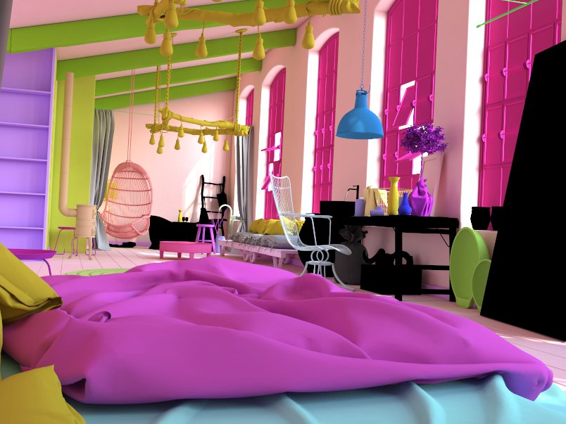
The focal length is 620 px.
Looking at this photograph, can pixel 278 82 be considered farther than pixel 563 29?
Yes

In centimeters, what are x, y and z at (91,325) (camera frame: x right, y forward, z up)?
(-45, 145, -27)

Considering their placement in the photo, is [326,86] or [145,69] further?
[145,69]

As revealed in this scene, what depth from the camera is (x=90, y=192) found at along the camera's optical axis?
1192cm

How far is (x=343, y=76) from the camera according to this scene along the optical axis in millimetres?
8987

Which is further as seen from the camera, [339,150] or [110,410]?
[339,150]

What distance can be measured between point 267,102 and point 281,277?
1004 centimetres

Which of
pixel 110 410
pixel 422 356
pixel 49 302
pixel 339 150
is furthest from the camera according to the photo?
pixel 339 150

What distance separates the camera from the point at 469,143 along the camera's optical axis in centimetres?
626

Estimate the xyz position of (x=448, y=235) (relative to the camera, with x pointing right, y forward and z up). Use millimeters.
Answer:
(1662, 6388, -234)

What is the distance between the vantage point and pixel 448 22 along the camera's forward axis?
657 centimetres

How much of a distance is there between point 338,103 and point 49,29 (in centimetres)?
405

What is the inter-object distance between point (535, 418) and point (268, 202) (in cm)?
1116

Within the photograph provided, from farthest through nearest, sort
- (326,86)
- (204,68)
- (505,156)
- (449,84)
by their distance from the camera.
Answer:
(204,68) → (326,86) → (449,84) → (505,156)

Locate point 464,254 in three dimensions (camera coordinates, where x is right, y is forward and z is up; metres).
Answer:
(1.69, 5.92, -0.39)

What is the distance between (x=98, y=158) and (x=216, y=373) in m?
11.2

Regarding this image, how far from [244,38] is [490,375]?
9.47m

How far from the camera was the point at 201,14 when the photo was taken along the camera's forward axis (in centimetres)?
526

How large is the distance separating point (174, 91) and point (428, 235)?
912 cm

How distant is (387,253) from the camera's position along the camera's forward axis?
22.7 ft

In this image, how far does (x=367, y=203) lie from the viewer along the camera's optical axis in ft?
23.2

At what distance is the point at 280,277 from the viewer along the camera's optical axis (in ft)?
10.5

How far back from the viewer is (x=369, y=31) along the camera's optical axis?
8.30 meters
